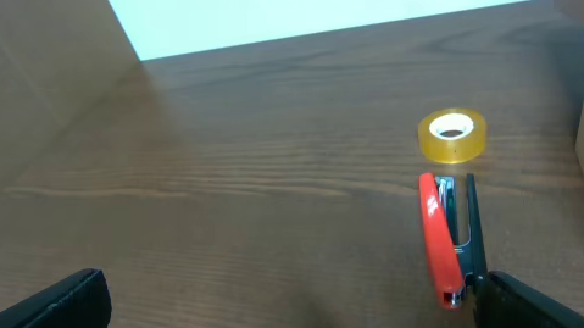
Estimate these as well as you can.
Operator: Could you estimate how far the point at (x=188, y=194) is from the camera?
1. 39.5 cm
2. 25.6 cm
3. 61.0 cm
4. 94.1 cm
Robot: 1
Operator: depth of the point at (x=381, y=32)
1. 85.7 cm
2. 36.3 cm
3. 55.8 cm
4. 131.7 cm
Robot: 3
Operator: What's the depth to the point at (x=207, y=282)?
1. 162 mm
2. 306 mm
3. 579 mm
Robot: 2
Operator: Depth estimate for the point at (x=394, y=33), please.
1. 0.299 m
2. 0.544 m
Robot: 2
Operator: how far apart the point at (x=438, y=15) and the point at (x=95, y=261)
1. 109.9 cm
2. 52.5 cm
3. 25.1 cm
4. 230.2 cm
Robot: 2
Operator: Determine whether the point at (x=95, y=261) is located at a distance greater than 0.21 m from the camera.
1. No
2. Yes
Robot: 2
